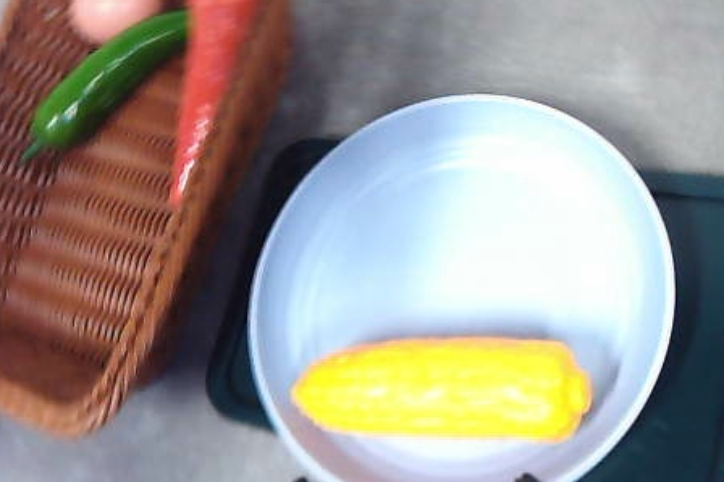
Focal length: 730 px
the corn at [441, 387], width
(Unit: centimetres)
My estimate is 4.3 centimetres.

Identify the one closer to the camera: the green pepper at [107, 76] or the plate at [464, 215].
The plate is closest.

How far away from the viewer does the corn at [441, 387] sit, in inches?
Its depth is about 11.8 inches.

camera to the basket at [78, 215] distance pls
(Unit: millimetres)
446 millimetres, roughly.

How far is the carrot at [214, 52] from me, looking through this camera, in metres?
Around 0.371 metres.

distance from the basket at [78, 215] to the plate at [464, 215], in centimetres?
Roughly 24.5 centimetres in a straight line.

